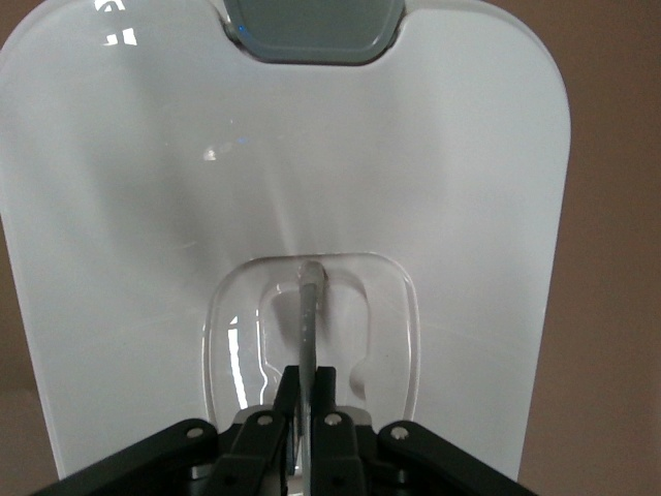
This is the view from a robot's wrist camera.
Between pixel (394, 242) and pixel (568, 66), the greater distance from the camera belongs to pixel (568, 66).
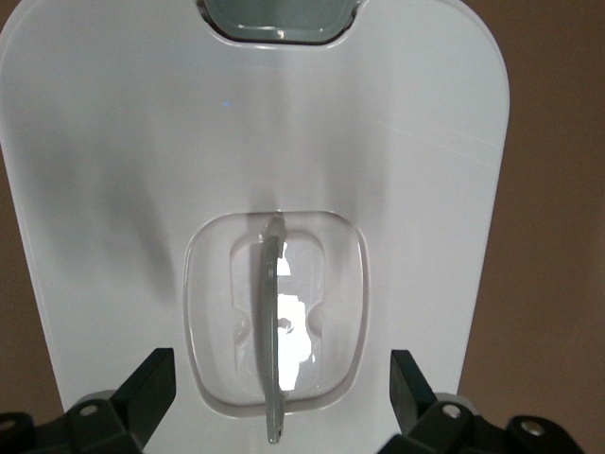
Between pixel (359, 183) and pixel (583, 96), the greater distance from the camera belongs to pixel (583, 96).
